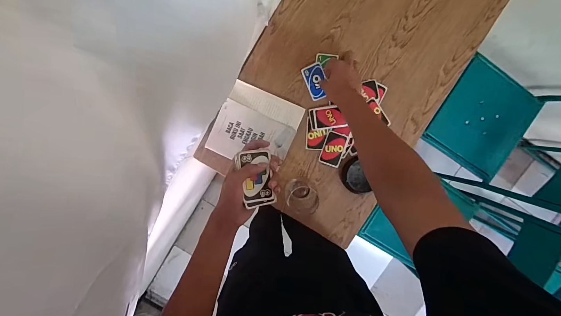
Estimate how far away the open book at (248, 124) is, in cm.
67.9
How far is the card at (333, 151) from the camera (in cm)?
68.9
